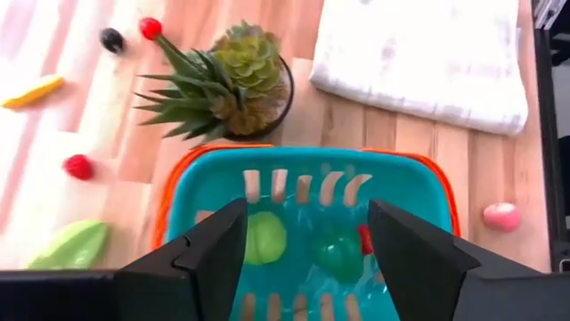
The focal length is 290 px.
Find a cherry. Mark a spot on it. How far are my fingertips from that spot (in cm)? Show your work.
Where the fingertips would meet: pixel (313, 213), depth ≈ 11.0 cm
Cherry: pixel (149, 25), depth ≈ 32.9 cm
Forward = object depth − fingertip depth = 32.9 − 11.0 = 21.9 cm
Right of the fingertips ≈ -16.9 cm
Down from the fingertips ≈ -17.7 cm
Straight-line distance = √(forward² + right² + down²) = √(21.9² + (-16.9)² + (-17.7)²) = 32.8 cm
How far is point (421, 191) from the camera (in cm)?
24.5
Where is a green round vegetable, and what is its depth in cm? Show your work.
Location: (265, 242)
Edges: (265, 211), (265, 263)
Apparent size = 263 − 211 = 52 px
Physical size ≈ 4.7 cm
Depth = focal length × physical size ÷ apparent size = 290 × 4.7 ÷ 52 = 26.2 cm
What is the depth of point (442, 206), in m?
0.232
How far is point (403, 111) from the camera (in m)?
0.336
